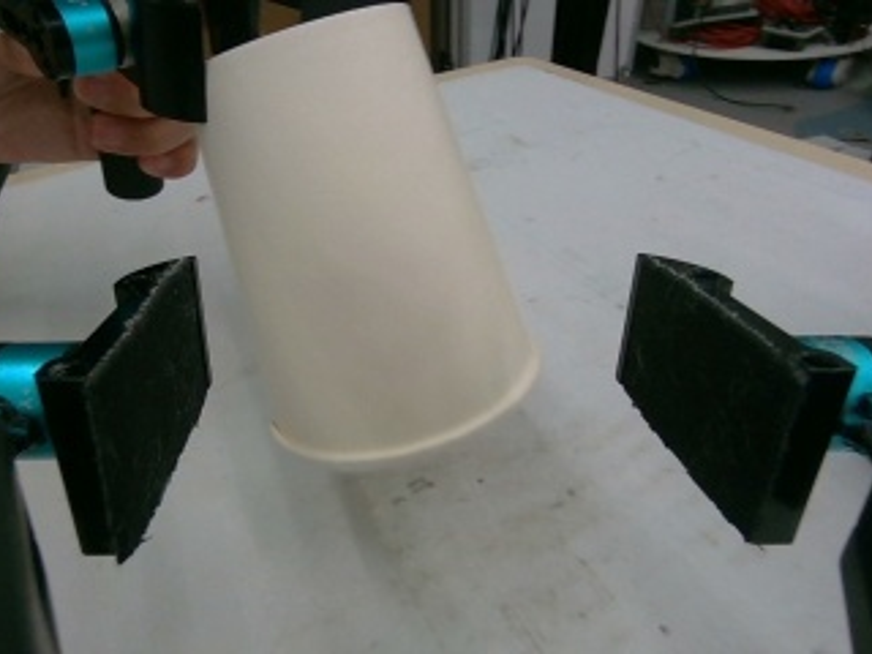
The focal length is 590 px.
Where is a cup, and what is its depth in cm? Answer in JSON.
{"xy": [363, 232], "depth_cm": 13.6}
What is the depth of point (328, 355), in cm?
14.5
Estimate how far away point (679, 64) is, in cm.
255.3
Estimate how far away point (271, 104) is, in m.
0.13
